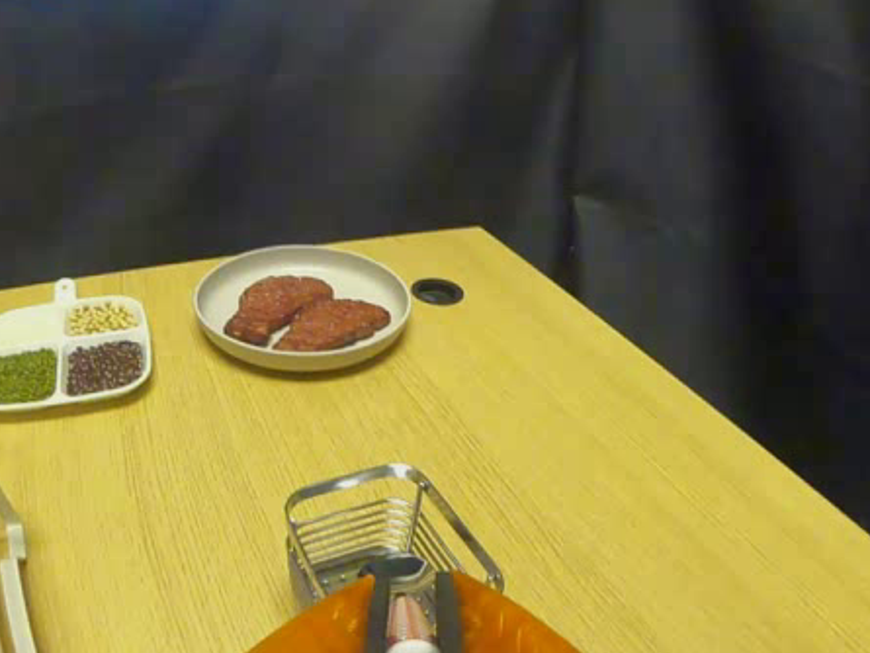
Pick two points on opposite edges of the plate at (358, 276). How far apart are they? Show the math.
Actual span ≈ 20.2 cm
Edges: (196, 308), (409, 308)
Span in pixels = 409 - 196 = 213 px
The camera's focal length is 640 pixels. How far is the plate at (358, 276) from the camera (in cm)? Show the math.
Depth = focal length × actual span / span in pixels = 640 × 20.2 / 213 = 60.7 cm
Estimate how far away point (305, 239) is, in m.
0.91
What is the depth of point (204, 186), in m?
0.79
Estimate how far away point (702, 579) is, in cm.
34.1
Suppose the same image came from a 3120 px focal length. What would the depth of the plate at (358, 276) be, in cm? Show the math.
Depth = focal length × actual span / span in pixels = 3120 × 20.2 / 213 = 295.9 cm
